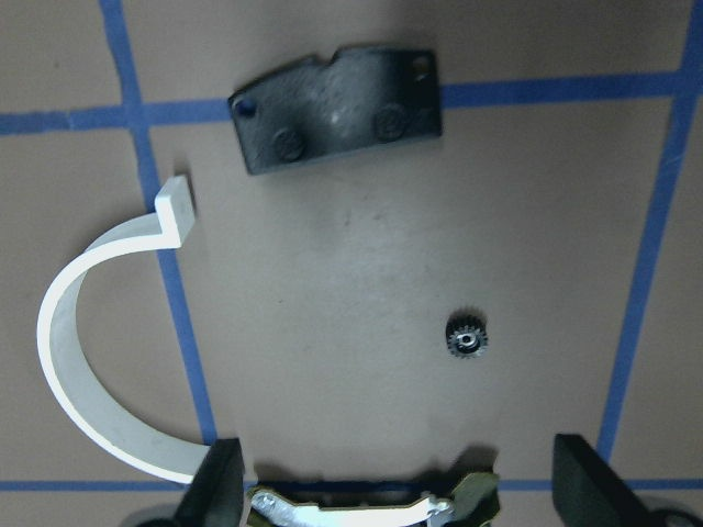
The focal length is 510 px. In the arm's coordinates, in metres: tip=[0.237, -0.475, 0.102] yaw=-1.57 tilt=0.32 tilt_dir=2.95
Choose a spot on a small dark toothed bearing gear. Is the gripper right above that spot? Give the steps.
Small dark toothed bearing gear: at (467, 339)
Spot straight below the gripper: (392, 284)
Gap right in the picture ≈ 0.040 m
Gap up in the picture ≈ -0.030 m
Picture right, in the arm's axes = (cos(yaw), sin(yaw)) = (cos(-1.57), sin(-1.57)) = (0.001, -1.000)
Picture up, in the arm's axes = (-sin(yaw), cos(yaw)) = (1.000, 0.001)
Move = gap right × picture right + gap up × picture up = 0.040 × (0.001, -1.000) + (-0.030) × (1.000, 0.001) = (-0.030, -0.040) m
New position = tip + move = (0.237, -0.475) + (-0.030, -0.040) = (0.207, -0.515) m
Distance to move = √((-0.030)² + (-0.040)²) = 0.050 m
Lined up (within 0.02 m)? 0.050 ≥ 0.02, so no
